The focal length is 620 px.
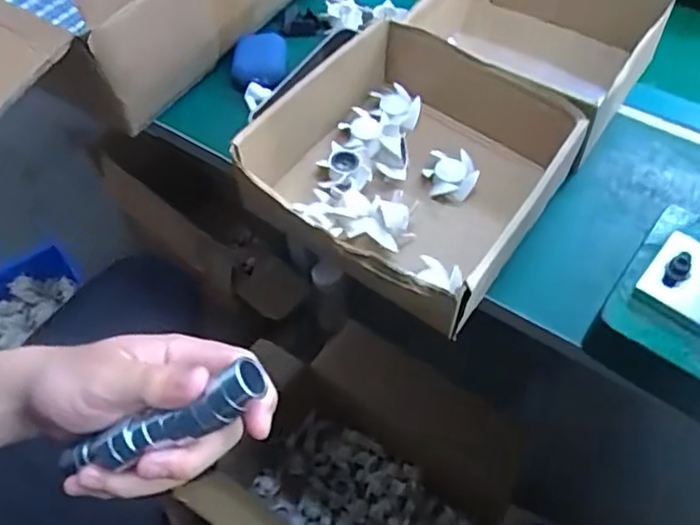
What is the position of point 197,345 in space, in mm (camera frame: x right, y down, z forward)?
(-82, 45, 347)

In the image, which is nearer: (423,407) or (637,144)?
(637,144)

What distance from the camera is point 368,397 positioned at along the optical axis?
1048mm

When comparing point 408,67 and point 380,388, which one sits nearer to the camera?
point 408,67

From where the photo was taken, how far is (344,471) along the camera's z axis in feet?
3.421

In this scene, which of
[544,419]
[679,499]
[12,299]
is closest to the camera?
[679,499]

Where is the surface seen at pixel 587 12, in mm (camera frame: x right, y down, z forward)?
(274, -287, 694)

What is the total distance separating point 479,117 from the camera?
0.523 metres

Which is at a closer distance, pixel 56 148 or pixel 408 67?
pixel 408 67

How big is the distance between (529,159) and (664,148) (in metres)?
0.146

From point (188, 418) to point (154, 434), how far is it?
0.021 m

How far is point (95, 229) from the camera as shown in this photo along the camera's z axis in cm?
152.4

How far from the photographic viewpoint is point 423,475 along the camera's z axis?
102.3 centimetres

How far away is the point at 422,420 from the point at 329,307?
0.270 m

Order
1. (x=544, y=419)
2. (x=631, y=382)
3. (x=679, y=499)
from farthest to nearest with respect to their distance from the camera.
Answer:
1. (x=544, y=419)
2. (x=679, y=499)
3. (x=631, y=382)

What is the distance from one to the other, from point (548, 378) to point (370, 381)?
0.291 m

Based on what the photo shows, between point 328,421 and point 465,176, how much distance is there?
2.336ft

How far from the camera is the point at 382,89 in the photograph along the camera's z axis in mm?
533

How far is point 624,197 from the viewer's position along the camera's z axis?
0.516 metres

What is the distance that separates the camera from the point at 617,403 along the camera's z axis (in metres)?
0.855

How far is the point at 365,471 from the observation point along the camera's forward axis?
1.034 m

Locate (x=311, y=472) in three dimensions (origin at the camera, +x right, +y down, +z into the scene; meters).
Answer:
(-0.062, 0.350, 1.061)

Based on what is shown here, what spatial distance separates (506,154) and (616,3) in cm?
28.2
